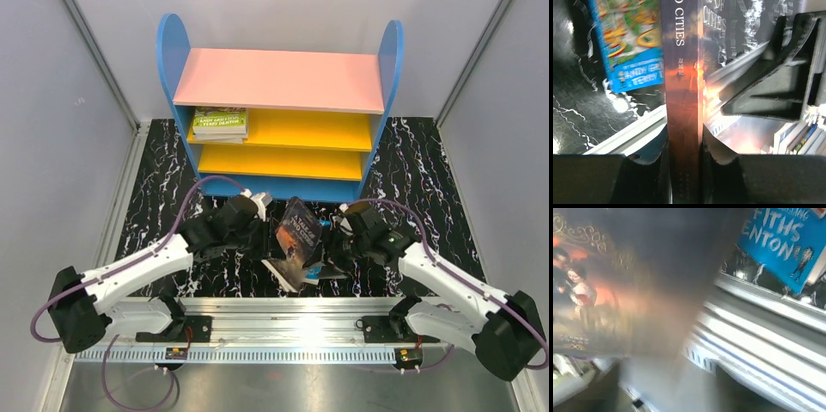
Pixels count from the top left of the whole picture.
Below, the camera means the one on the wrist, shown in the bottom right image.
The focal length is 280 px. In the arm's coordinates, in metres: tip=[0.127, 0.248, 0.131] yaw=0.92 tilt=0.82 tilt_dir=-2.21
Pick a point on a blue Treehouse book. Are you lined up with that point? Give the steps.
Blue Treehouse book: at (810, 211)
Going straight down, the gripper lands at: (791, 265)
Offset right in the image ≈ 0.012 m
Offset up in the image ≈ 0.059 m
Image right, in the arm's axes = (cos(yaw), sin(yaw)) = (cos(0.92), sin(0.92)) = (0.606, 0.796)
Image up, in the arm's axes = (-sin(yaw), cos(yaw)) = (-0.796, 0.606)
Move = offset right × image right + offset up × image up = 0.012 × (0.606, 0.796) + 0.059 × (-0.796, 0.606) = (-0.040, 0.045) m
Target = tip + move = (0.127, 0.248) + (-0.040, 0.045) = (0.087, 0.293) m
Length of the move = √((-0.040)² + 0.045²) = 0.060 m
Lined up (within 0.02 m)? 0.060 ≥ 0.02, so no
